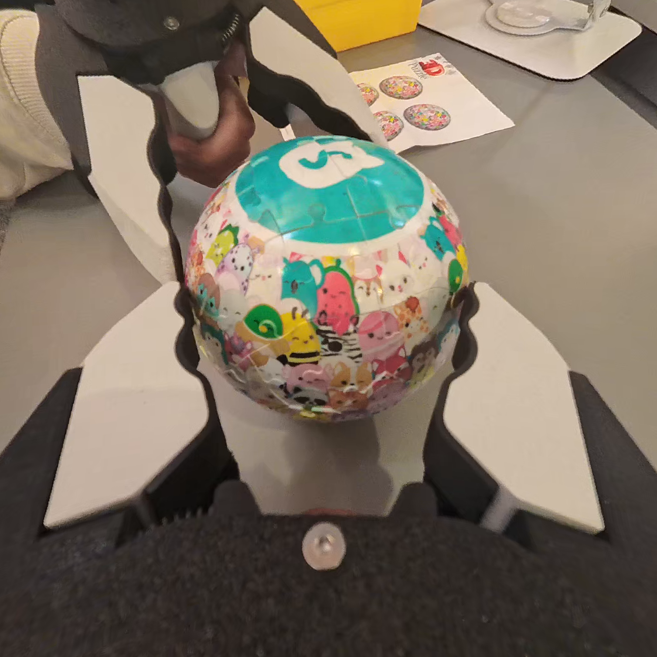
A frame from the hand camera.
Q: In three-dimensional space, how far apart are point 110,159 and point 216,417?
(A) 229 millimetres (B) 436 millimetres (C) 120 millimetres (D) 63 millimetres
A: C
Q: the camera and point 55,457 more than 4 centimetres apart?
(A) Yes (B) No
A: A
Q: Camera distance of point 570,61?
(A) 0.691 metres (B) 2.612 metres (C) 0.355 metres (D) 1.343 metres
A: C
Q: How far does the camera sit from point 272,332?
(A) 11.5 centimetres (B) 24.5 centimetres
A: A
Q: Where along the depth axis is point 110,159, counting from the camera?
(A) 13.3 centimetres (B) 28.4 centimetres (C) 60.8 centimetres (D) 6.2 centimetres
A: A
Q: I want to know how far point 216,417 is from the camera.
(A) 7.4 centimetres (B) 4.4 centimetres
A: A
